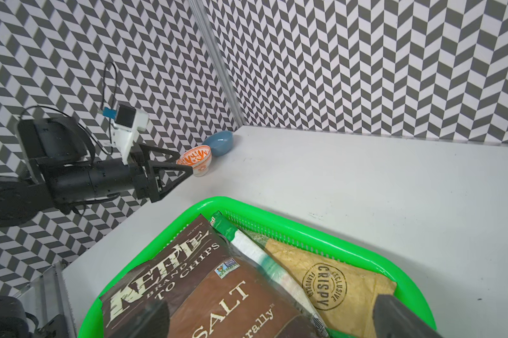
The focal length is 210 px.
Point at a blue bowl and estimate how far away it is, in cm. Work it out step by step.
Location: (219, 142)
Edge pixels: (211, 148), (233, 136)
Apparent size = sqrt((233 - 211)**2 + (148 - 136)**2) = 25 px
Physical size ~ 8.4 cm
Distance from the camera = focal length * physical size / apparent size = 210 * 8.4 / 25 = 70.6 cm
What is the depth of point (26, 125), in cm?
30.2
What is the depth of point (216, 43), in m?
0.747
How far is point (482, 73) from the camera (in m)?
0.368
